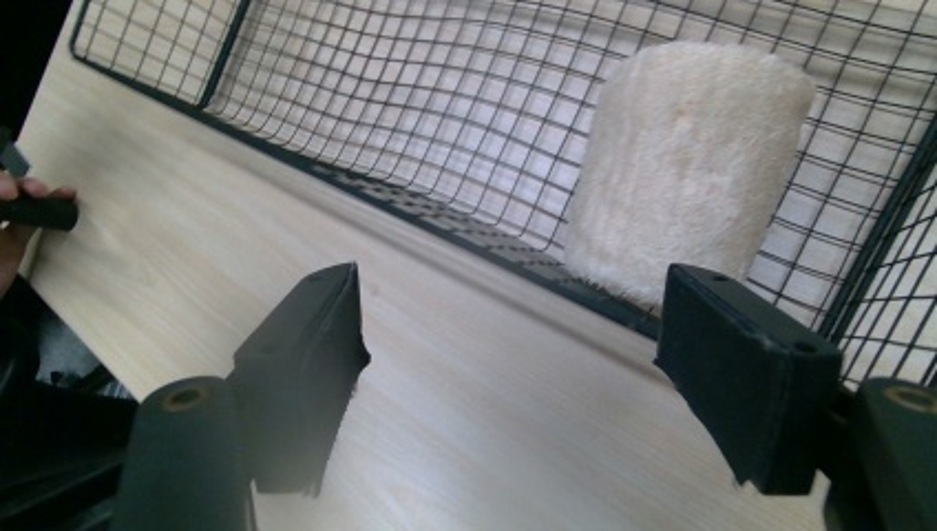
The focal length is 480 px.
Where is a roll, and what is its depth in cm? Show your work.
Location: (683, 167)
Opposite edges: (586, 148), (778, 203)
Span in the image = √((778 - 586)² + (203 - 148)²) = 200 px
True span ≈ 6.0 cm
Depth = focal length · true span / span in the image = 480 · 6.0 / 200 = 14.4 cm
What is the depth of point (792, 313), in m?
0.18
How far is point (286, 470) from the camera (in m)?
0.07
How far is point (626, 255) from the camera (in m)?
0.15
